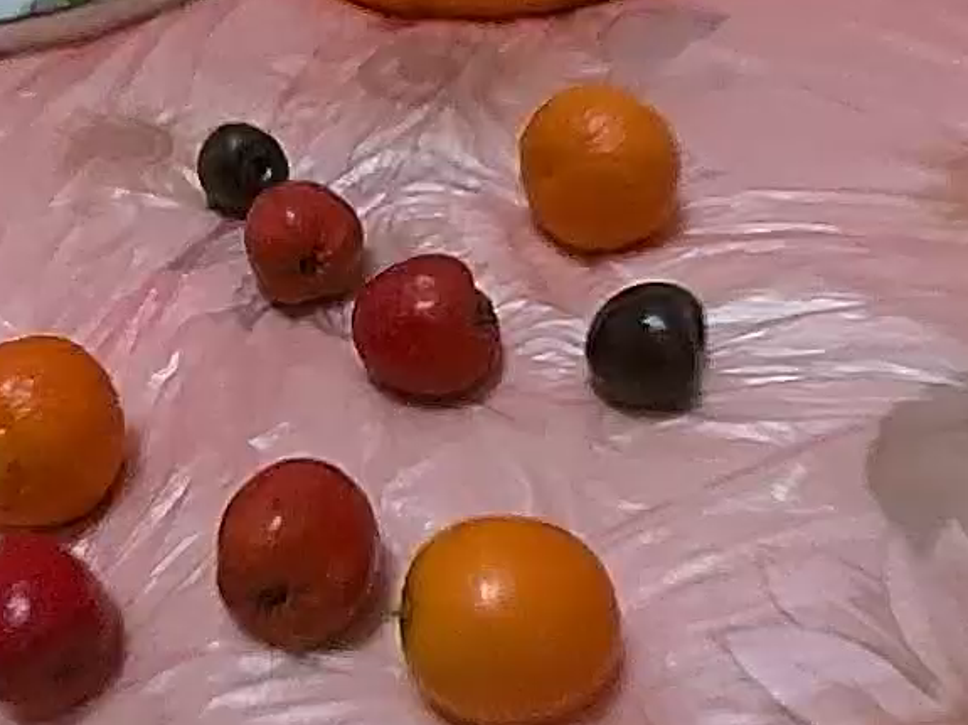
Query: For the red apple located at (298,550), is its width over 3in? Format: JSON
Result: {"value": false}
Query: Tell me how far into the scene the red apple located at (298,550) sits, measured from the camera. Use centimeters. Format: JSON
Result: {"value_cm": 18.4}
